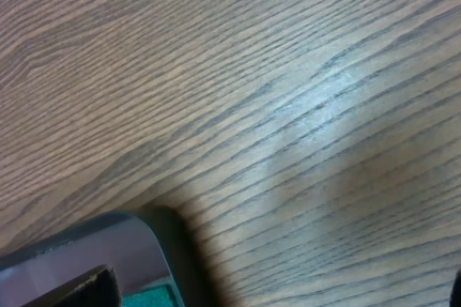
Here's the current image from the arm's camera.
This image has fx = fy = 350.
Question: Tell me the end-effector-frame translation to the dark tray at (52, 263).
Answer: Left 16.7 cm, down 10.2 cm, forward 12.1 cm.

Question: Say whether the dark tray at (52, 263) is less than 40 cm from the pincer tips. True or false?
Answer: True.

